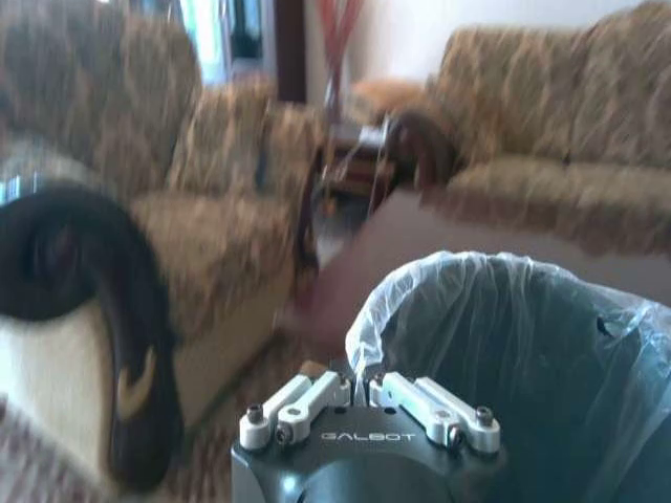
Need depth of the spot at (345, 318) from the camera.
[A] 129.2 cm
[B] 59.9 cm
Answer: [B] 59.9 cm
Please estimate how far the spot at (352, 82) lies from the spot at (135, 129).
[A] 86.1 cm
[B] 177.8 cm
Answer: [B] 177.8 cm
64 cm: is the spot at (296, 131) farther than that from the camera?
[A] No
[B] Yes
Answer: [B] Yes
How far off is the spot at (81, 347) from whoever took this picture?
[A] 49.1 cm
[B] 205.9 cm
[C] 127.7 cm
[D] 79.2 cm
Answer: [D] 79.2 cm
